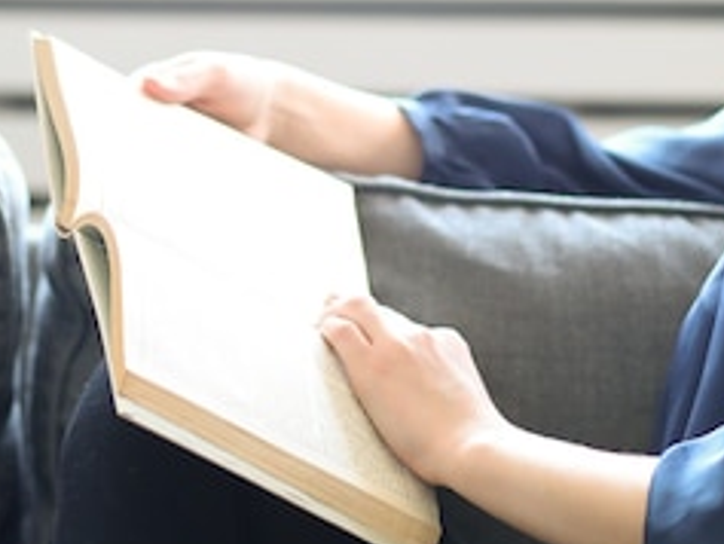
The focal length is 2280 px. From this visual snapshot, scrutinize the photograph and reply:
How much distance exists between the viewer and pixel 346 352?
1337mm

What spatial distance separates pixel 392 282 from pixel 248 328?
9.5 inches

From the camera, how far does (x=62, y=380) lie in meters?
1.54

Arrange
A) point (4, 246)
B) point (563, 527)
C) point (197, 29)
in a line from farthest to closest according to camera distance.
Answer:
point (197, 29), point (4, 246), point (563, 527)

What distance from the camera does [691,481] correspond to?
3.78 ft

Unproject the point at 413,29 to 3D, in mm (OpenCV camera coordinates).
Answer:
(55, -258, 2405)

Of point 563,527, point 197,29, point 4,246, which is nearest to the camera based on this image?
point 563,527

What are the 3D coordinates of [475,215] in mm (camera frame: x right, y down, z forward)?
(78, -39, 1567)

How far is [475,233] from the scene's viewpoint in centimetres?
155

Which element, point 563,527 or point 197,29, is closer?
point 563,527

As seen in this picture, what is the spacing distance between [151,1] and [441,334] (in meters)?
1.14

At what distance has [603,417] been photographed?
150 cm

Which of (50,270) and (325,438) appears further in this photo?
(50,270)

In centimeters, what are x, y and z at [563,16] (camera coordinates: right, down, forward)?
(22, -27, 242)

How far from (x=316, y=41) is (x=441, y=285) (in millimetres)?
929

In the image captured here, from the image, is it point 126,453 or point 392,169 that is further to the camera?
point 392,169

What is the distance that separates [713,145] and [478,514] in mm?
344

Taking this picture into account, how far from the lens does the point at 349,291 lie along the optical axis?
4.67 feet

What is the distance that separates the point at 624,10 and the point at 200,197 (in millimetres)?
1138

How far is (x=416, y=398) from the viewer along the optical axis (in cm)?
131

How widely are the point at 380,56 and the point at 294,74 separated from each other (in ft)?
2.68

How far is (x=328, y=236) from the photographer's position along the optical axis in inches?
58.2

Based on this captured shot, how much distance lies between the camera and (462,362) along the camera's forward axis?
1.35 metres
